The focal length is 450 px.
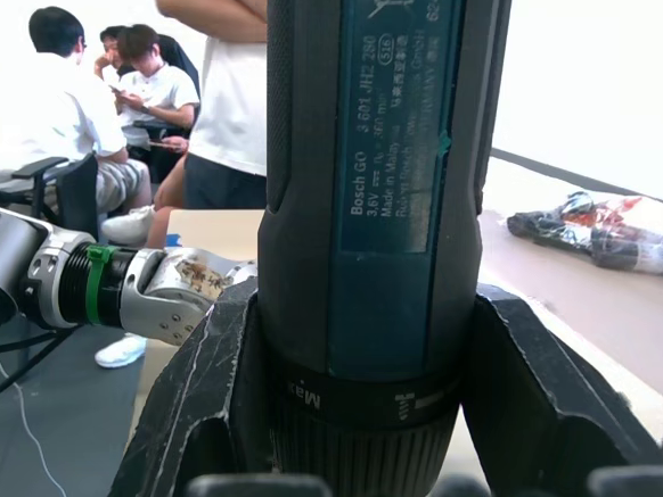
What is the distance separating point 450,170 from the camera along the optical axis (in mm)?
61

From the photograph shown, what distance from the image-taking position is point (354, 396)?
2.75 inches

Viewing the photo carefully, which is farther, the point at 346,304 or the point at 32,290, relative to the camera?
the point at 32,290

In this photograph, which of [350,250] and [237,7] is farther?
[237,7]

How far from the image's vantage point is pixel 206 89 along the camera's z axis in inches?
36.43

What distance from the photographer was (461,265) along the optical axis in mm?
67

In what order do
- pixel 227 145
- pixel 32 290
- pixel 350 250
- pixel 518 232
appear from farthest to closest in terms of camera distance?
pixel 227 145 → pixel 518 232 → pixel 32 290 → pixel 350 250

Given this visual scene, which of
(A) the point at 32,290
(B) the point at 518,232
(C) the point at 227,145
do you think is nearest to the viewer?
(A) the point at 32,290

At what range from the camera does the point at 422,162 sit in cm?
6.0

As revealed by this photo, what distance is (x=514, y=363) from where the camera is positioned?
0.209 feet

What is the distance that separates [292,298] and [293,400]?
0.061 feet

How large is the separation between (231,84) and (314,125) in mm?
926

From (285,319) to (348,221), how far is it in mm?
19

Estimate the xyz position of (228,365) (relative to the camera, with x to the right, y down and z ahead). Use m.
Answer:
(-0.014, 0.016, 0.062)

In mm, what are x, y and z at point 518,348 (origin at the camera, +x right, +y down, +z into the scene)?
(26, 14, 63)

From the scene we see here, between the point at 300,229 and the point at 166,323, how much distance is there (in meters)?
0.253

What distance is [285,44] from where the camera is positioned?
6.1cm

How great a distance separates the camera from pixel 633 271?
1.892 ft

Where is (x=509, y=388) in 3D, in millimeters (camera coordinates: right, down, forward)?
(26, 20, 65)

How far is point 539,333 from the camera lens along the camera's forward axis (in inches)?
2.65

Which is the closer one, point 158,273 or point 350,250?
point 350,250
